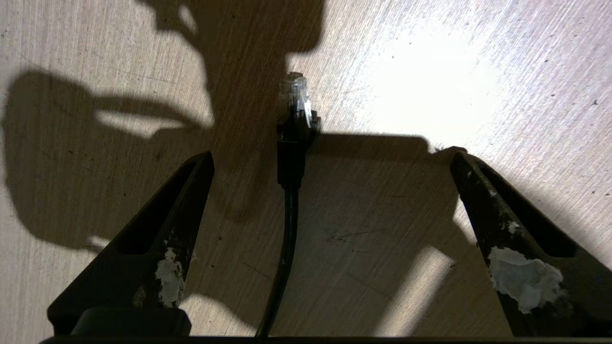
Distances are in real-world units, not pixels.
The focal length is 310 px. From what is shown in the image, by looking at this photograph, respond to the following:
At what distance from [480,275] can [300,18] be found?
0.133m

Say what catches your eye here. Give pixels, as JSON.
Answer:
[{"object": "ethernet cable", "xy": [289, 157]}]

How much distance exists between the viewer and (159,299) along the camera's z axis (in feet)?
0.244

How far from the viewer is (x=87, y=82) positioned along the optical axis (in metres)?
0.121

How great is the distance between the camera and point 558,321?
0.227ft

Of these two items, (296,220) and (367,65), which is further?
(296,220)

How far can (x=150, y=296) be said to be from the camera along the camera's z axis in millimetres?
71

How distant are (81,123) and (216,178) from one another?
0.060 m

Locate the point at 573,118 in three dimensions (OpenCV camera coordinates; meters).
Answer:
(0.094, -0.020, 0.109)

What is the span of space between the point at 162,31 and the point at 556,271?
5.39 inches

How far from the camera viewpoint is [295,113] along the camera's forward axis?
10.7 centimetres

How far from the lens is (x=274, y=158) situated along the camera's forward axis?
0.414ft

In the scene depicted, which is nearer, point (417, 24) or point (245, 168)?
point (417, 24)

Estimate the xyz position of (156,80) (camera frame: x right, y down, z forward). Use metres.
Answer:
(-0.057, -0.036, 0.117)

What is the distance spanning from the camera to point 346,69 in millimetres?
110

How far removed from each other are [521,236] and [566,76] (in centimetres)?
6.3

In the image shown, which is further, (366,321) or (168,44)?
(366,321)

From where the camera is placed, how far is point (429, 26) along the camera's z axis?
0.335 feet
